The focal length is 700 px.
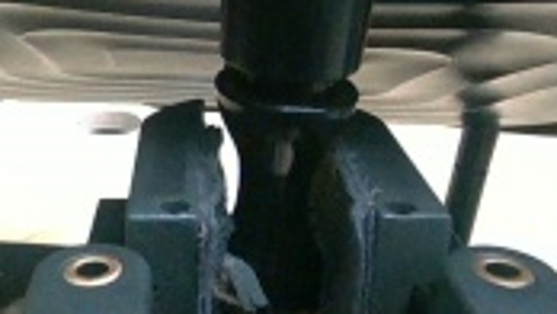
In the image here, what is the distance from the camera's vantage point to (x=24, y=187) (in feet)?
1.38

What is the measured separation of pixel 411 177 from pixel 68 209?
346 millimetres

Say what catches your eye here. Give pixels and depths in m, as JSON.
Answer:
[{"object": "black post", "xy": [299, 27], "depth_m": 0.081}]

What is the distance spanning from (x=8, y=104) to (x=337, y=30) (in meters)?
0.50

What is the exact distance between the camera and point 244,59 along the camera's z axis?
0.283 feet

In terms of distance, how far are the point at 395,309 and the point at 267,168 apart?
0.03 metres

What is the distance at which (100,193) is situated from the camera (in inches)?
16.70

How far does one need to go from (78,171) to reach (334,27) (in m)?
0.39

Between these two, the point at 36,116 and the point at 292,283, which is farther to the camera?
the point at 36,116

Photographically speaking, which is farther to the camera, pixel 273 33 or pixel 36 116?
pixel 36 116

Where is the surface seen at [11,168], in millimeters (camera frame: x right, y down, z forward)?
(-176, 7, 441)

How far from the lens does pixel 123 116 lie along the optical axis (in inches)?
21.03

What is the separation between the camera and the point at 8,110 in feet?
1.71

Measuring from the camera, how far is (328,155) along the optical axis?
0.09 meters

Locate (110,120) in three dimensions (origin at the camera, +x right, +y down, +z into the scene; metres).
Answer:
(-0.131, -0.029, 0.527)

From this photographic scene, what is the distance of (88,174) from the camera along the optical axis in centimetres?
44.5

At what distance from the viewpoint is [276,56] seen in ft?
0.28

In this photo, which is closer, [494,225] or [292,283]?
[292,283]
